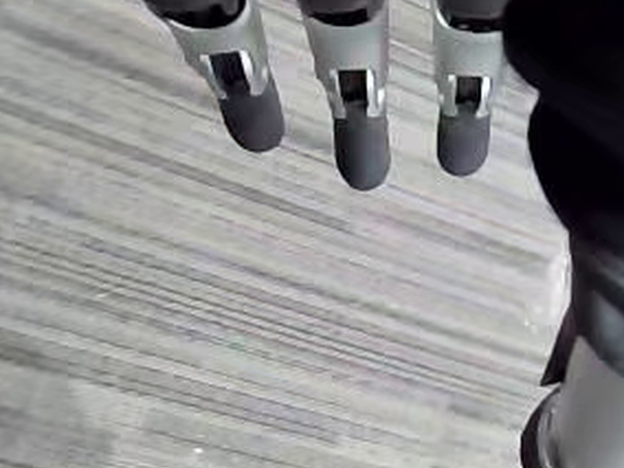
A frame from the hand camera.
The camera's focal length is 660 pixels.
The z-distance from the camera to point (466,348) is 529 millimetres.
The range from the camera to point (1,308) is 491 millimetres.
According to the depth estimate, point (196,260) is 516 millimetres from the camera.
